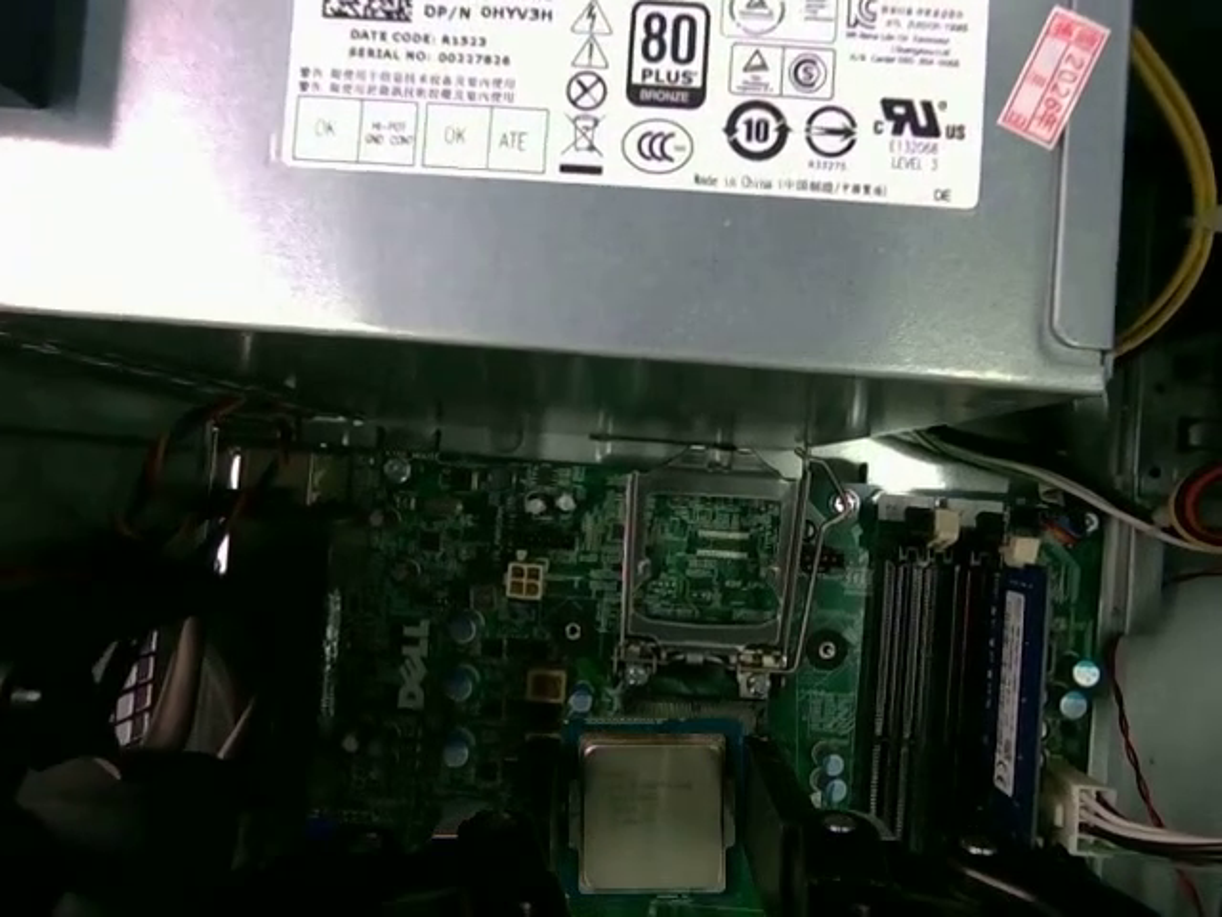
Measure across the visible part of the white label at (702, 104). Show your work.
Real span ≈ 7.8 cm
Endpoints: (287, 104), (982, 104)
Apparent span = 982 - 287 = 695 px
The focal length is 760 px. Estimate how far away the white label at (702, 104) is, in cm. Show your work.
Distance from the camera = focal length · real span / apparent span = 760 · 7.8 / 695 = 8.5 cm
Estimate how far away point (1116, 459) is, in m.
0.234
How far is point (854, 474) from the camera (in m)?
0.233
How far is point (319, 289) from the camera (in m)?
0.084
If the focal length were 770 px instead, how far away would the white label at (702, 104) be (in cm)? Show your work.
Distance from the camera = focal length · real span / apparent span = 770 · 7.8 / 695 = 8.6 cm
